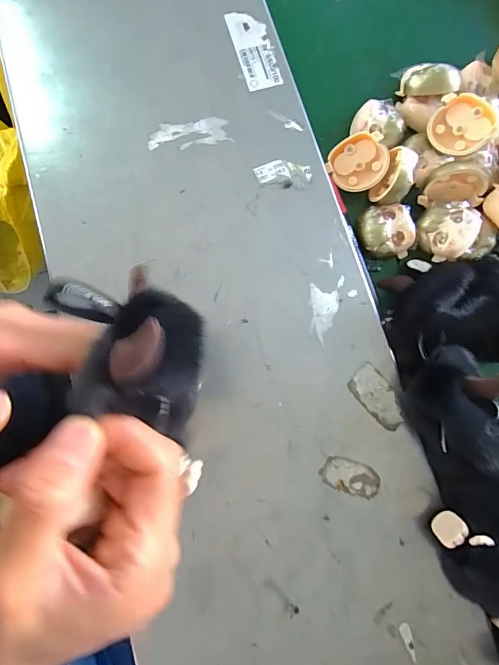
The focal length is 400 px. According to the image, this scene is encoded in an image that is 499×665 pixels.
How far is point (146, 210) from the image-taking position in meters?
0.31

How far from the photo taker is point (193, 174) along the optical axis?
0.31 m

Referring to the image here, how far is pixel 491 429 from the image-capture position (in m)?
0.29

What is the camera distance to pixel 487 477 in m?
0.30

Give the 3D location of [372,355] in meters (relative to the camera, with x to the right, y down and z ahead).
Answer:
(0.094, 0.014, 0.324)

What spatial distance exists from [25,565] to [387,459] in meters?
0.25

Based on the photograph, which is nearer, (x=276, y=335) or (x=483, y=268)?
(x=276, y=335)

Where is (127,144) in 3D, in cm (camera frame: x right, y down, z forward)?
(-10.3, -15.9, 30.7)

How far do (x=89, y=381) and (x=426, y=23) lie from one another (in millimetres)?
451

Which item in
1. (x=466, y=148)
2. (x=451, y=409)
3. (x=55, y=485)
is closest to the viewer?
(x=55, y=485)

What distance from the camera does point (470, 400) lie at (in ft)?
0.95

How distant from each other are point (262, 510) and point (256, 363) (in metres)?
0.10

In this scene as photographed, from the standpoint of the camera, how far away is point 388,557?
0.32 meters

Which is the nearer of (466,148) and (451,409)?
(451,409)

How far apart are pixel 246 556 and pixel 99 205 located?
0.931 ft

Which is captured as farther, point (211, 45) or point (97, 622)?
point (211, 45)

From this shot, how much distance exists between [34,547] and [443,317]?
284mm

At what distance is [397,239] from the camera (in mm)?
342

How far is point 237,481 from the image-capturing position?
0.31 m

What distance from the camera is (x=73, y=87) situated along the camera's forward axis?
0.30m

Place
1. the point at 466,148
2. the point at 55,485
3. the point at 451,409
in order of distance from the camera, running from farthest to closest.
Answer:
the point at 466,148 → the point at 451,409 → the point at 55,485

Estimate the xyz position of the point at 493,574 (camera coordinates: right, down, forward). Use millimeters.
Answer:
(150, 146, 285)

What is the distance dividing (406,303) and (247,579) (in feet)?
0.76
